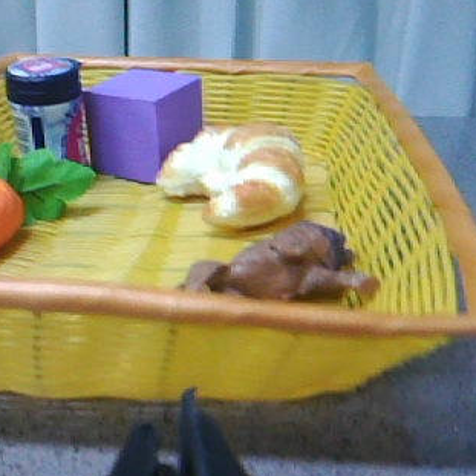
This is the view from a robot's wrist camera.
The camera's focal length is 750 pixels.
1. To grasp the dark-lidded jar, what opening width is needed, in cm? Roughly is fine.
4 cm.
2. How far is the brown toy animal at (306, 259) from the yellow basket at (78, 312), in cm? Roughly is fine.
14 cm.
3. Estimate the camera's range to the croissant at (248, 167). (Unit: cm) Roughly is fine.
44 cm.
